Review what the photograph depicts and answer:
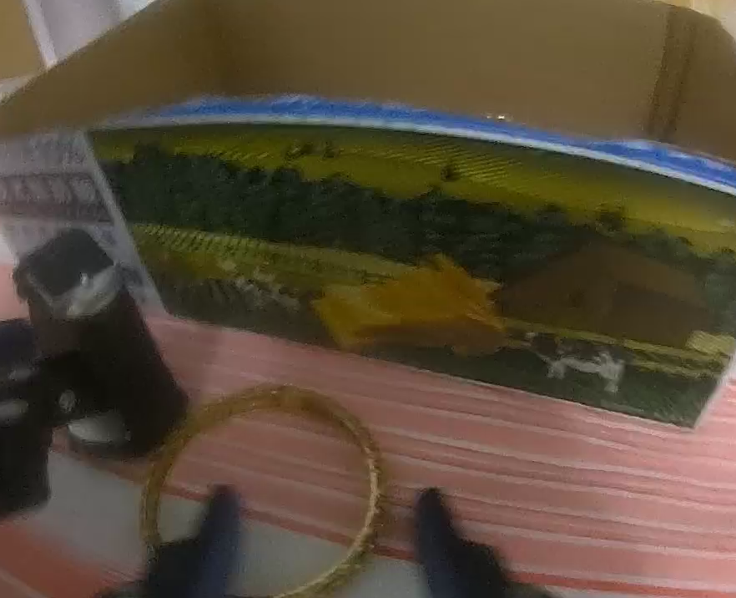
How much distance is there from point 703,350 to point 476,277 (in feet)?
0.20

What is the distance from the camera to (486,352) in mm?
134

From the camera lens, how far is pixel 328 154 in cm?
10.5

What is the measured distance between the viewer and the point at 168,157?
0.12 metres

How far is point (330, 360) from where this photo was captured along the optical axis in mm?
152

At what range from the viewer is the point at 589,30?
21.9 centimetres

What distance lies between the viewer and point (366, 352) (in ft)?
0.49

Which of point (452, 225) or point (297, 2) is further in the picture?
point (297, 2)

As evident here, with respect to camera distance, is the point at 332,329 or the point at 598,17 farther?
the point at 598,17

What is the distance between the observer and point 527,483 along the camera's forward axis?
4.76 inches

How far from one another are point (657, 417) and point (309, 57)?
0.855 ft

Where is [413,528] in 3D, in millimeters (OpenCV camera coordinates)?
(12, 55, 114)

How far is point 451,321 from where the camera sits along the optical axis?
0.426ft

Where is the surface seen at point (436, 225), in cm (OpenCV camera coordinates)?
(1.5, -1.6, 11.0)

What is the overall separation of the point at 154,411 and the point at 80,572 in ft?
0.16

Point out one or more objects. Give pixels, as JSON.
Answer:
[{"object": "gold bangle", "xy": [264, 495]}]

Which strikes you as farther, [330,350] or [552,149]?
[330,350]

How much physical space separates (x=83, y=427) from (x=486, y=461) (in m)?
0.11
